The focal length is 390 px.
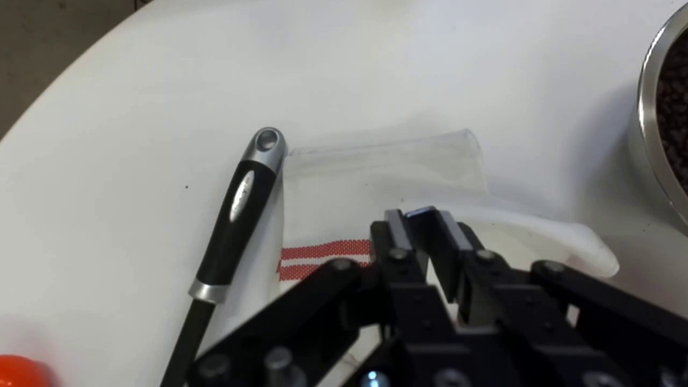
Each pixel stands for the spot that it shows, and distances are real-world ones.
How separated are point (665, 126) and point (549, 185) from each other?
0.305 ft

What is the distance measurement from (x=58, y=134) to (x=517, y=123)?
35.5 cm

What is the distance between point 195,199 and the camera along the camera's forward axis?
295mm

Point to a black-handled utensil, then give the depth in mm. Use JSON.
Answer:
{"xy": [242, 205], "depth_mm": 264}

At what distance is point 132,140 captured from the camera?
0.30m

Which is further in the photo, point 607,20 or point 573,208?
point 607,20

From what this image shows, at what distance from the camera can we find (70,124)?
30.8 centimetres

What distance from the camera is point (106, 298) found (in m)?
0.28

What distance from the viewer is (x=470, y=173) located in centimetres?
26.1

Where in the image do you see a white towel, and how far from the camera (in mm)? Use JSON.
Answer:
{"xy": [344, 199], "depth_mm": 270}

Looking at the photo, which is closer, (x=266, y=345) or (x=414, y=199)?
(x=266, y=345)

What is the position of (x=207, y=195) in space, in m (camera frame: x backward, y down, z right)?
(-0.295, 0.001, -0.102)

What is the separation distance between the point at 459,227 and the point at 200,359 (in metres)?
0.10

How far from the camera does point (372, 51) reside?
1.039 feet

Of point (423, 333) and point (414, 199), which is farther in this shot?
point (414, 199)

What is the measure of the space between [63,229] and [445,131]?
29.5 centimetres

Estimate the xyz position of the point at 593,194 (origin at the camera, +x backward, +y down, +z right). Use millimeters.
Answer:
(-292, 1, 185)

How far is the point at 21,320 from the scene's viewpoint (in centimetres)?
27.9

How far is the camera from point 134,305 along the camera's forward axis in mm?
280
